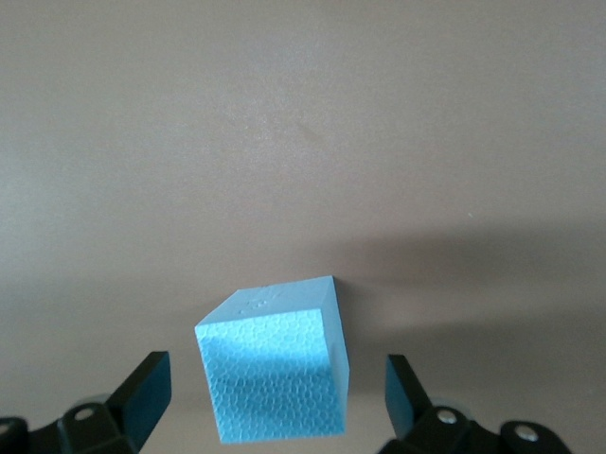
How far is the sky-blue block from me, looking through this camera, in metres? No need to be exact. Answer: About 0.15 m from the camera.
